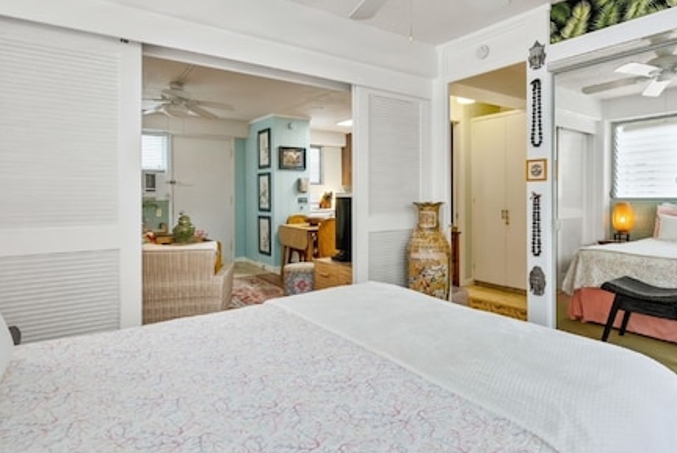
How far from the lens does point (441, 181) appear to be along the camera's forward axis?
392cm

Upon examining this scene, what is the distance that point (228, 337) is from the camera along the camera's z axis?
5.65ft

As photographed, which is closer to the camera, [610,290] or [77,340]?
[77,340]

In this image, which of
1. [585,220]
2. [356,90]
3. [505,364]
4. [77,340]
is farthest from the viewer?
[356,90]

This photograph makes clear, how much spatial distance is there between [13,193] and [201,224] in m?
4.60

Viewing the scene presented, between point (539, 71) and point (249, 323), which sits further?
point (539, 71)

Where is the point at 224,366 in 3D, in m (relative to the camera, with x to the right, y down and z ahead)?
(-0.36, 0.44, 1.45)

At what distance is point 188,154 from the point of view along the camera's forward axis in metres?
6.77

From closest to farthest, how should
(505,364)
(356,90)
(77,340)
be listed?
1. (505,364)
2. (77,340)
3. (356,90)

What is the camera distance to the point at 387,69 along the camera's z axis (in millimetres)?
3559

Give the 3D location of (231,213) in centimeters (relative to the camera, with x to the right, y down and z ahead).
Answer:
(-174, -23, 724)

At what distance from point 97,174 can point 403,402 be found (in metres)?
2.19

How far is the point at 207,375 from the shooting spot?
1386 mm

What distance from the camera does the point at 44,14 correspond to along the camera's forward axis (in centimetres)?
229

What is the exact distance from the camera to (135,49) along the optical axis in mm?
2570

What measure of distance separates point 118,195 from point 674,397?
8.94 feet

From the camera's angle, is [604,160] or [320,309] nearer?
[320,309]

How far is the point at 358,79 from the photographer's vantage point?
11.2ft

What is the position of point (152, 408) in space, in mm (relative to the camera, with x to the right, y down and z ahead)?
(-474, 465, 1195)

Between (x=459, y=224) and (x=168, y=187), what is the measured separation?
4332 mm

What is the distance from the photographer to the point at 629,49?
8.13 feet

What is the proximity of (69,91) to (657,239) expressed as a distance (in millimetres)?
3546

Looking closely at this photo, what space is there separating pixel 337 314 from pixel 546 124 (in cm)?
215
